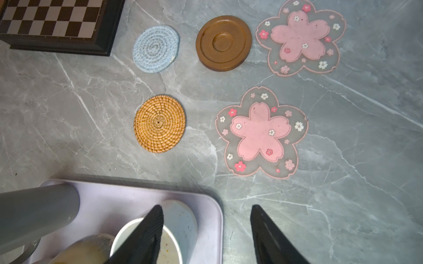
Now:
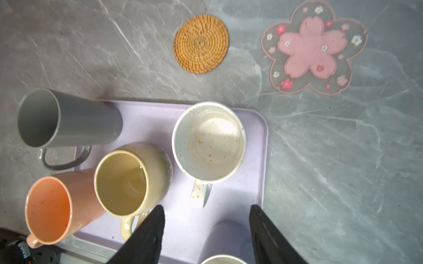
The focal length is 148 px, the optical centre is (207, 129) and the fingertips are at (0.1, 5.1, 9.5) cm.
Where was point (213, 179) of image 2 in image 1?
out of view
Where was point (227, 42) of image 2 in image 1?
[184, 123]
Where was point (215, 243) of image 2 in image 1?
out of view
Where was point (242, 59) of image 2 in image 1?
[198, 139]
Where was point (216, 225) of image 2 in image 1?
out of view
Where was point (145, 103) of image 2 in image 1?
[104, 185]
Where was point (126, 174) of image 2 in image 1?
out of view
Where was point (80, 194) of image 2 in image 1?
out of view
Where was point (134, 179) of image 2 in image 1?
out of view
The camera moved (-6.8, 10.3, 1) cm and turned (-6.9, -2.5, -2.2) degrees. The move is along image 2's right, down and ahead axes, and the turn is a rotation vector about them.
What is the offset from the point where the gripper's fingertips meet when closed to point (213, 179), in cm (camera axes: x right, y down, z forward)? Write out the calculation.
Same point in image 1: out of view, so can't triangulate
Estimated depth ~ 17.4 cm
Right of the camera ~ 0.8 cm
Down from the camera ~ 5.5 cm
Offset = (right, down, depth) - fingertips = (0.8, 5.5, 17.4) - (0.1, 5.1, 9.5) = (0.7, 0.4, 7.9) cm
Would closing now pinch that exact spot? no
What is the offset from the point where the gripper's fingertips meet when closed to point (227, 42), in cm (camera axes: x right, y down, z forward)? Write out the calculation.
Same point in image 1: (184, 123)
Lens distortion: small, but non-square pixels can throw off triangulation
Estimated depth ~ 27.4 cm
Right of the camera ~ 3.8 cm
Down from the camera ~ -14.9 cm
Offset = (right, down, depth) - fingertips = (3.8, -14.9, 27.4) - (0.1, 5.1, 9.5) = (3.7, -20.0, 17.9) cm
Would closing now pinch that exact spot? no
